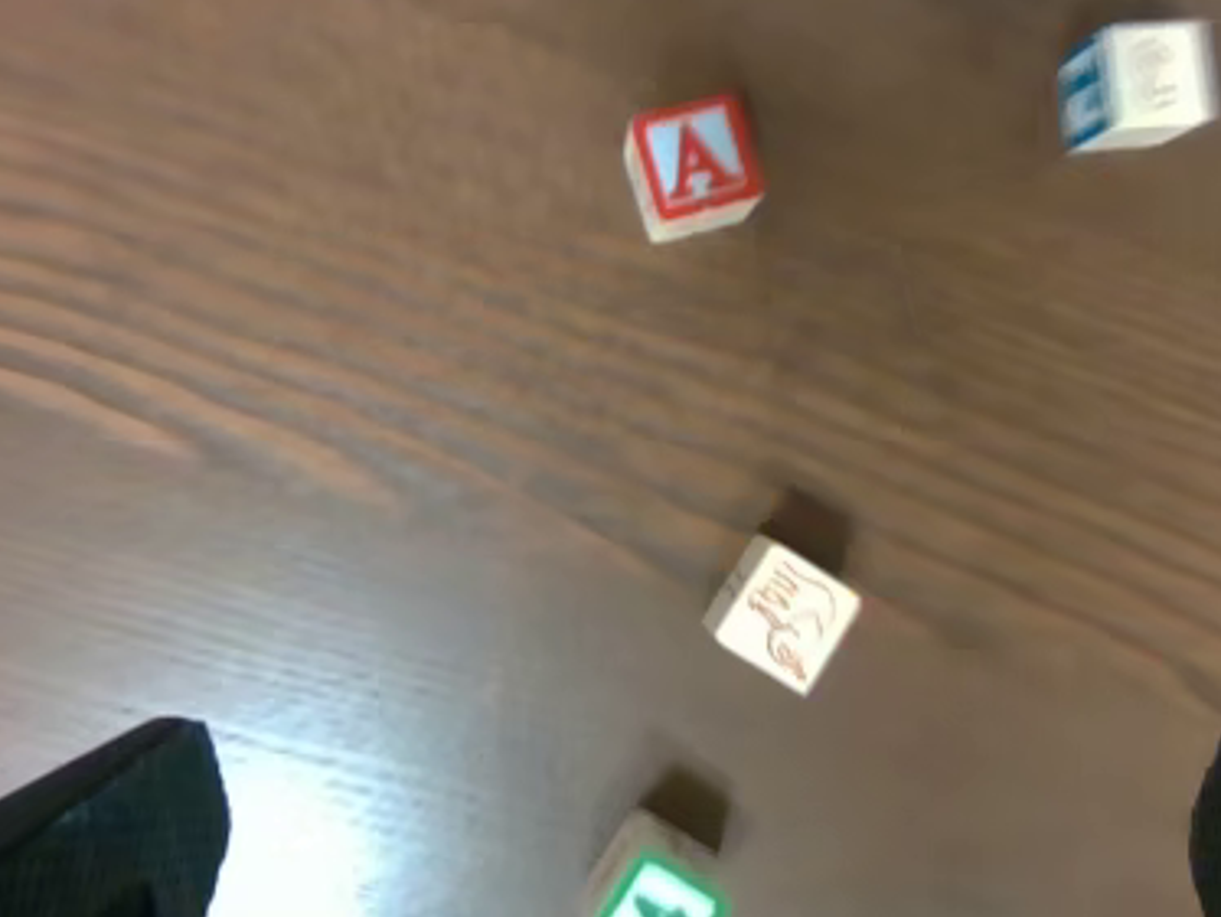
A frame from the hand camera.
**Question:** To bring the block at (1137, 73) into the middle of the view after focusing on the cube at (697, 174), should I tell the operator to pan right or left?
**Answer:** right

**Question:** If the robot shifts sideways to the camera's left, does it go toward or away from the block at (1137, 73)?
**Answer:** away from

